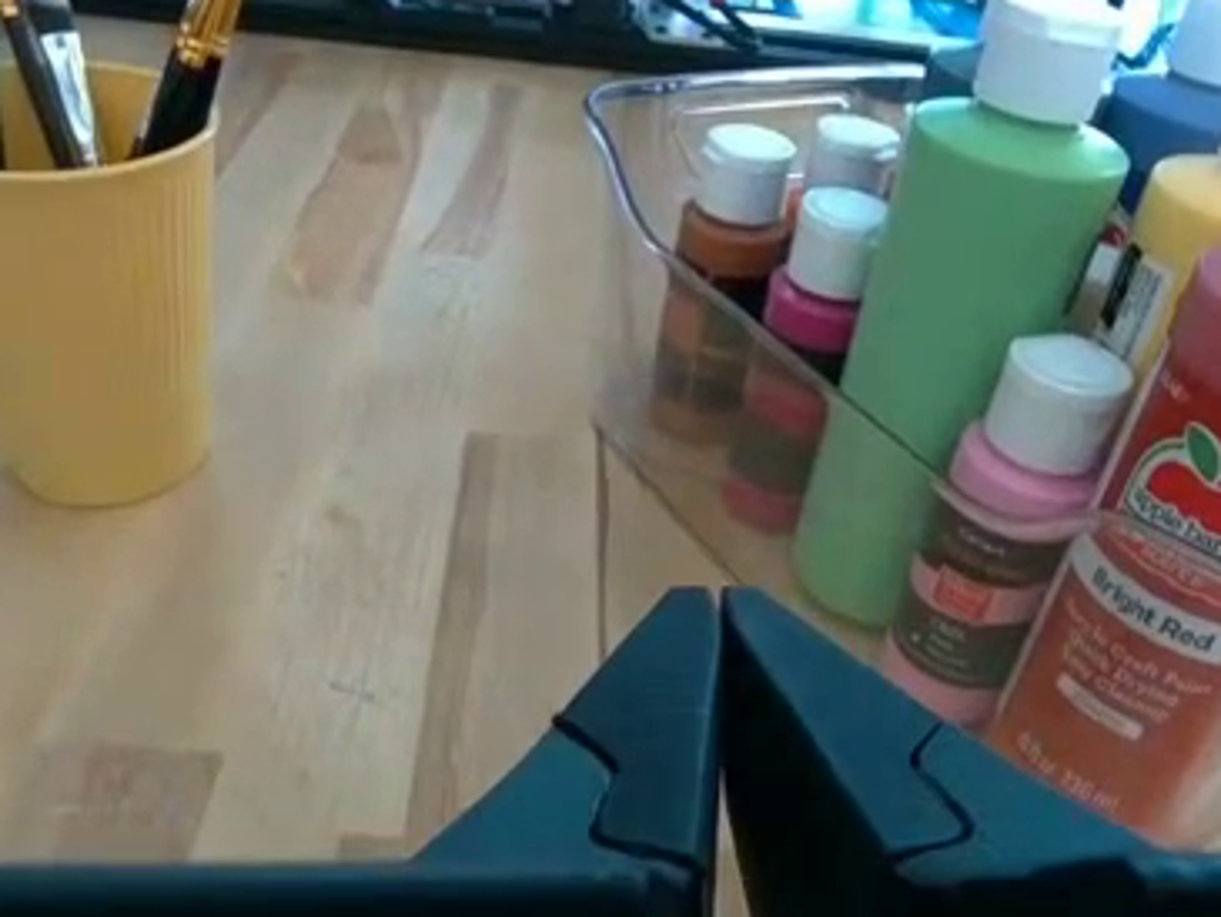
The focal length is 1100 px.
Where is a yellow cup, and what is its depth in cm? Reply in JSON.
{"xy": [65, 252], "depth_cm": 25.8}
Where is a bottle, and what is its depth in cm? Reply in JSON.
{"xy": [1011, 175], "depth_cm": 22.8}
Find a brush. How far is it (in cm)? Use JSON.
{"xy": [45, 1], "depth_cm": 29.4}
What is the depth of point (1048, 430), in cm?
23.0
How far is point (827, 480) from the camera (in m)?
0.295
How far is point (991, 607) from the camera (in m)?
0.253
